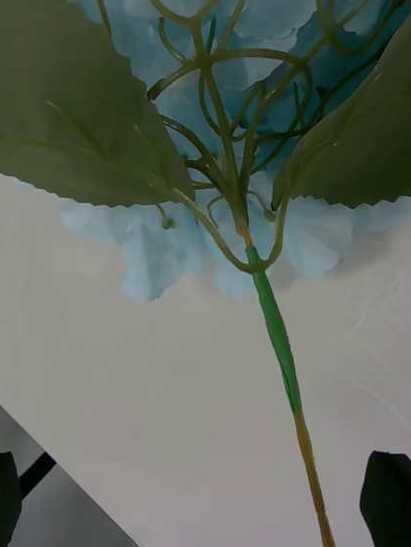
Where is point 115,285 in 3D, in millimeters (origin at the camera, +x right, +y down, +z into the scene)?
(-56, 8, 240)

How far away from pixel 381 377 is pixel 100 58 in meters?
0.18

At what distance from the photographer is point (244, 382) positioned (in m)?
0.23

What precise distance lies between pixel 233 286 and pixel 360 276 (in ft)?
0.19

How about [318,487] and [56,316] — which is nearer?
[318,487]

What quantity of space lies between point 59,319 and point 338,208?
0.672 ft

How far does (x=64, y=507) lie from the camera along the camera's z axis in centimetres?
162.6

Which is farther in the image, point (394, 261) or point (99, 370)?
point (99, 370)

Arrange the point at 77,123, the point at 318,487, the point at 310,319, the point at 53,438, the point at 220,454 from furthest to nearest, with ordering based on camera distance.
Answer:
the point at 53,438 > the point at 220,454 > the point at 318,487 > the point at 310,319 > the point at 77,123

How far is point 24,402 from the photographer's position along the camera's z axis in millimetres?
341

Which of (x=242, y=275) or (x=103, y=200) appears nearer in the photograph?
(x=103, y=200)

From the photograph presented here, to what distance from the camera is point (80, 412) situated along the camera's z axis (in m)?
0.31

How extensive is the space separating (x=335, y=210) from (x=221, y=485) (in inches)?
8.31

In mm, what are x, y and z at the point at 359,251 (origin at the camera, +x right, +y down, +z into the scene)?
(68, -10, 173)

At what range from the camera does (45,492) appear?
1.62m

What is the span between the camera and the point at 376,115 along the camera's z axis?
0.12 meters

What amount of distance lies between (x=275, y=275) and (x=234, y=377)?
0.07 meters

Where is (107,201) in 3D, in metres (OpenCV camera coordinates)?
(-0.037, -0.027, 0.144)

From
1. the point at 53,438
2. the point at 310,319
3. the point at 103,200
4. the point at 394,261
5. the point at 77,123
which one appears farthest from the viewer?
the point at 53,438

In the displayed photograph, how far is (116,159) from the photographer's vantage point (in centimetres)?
11.3

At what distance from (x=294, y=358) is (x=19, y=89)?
17.3cm

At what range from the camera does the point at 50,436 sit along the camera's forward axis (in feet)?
1.13

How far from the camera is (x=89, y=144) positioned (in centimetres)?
11.0
